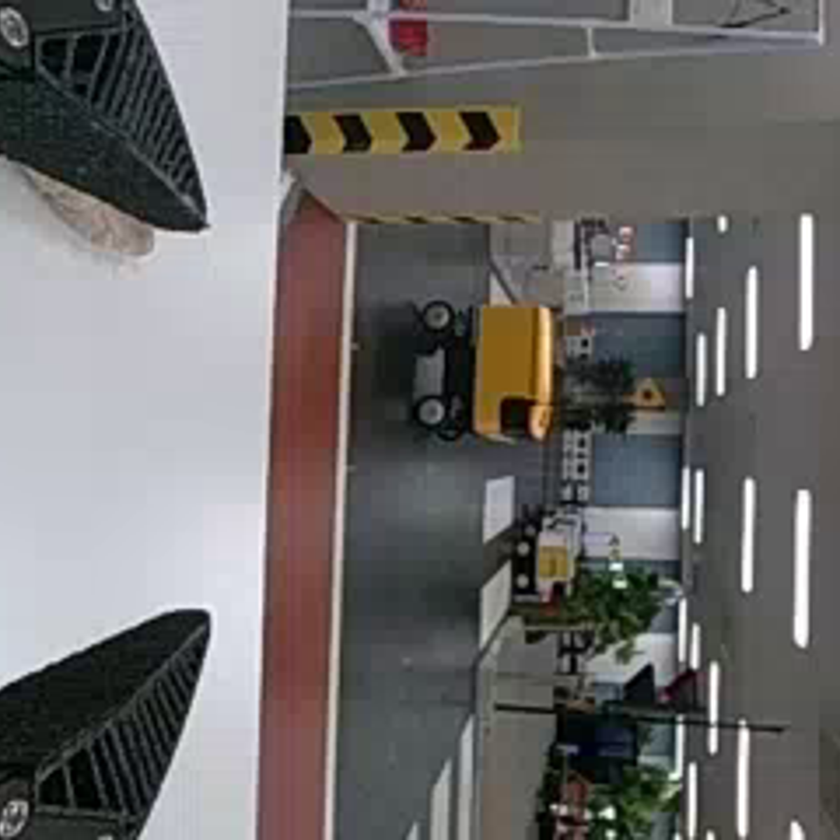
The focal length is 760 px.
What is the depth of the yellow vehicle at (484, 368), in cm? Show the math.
Real size ≈ 72.0 cm
Opposite edges: (482, 437), (487, 307)
Apparent size = √((487 - 482)² + (437 - 307)²) = 130 px
Depth = focal length · real size / apparent size = 760 · 72.0 / 130 = 420.9 cm
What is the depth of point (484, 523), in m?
6.81
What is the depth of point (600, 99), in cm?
211.6
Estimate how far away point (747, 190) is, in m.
2.55
